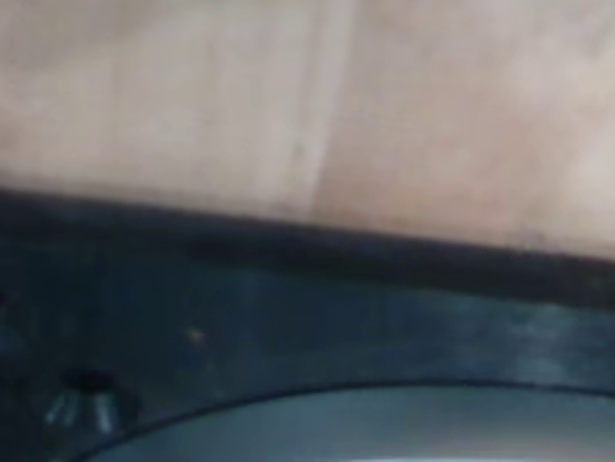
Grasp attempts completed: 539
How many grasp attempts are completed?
539 grasp attempts have been completed.
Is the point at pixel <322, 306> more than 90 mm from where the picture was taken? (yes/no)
yes
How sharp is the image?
Blurry and low in detail
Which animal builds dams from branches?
The beaver
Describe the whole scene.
A pale beige surface fills the upper part, bordered below by a dark, slightly slanted band. Under it is a dark bluish area with a small dark fitting at the lower left. A smooth grey shape with a curved, dark-edged rim comes in from the bottom.
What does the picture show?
It is a blurry close view of a beige surface above a dark bluish area, with a curved grey shape at the bottom.
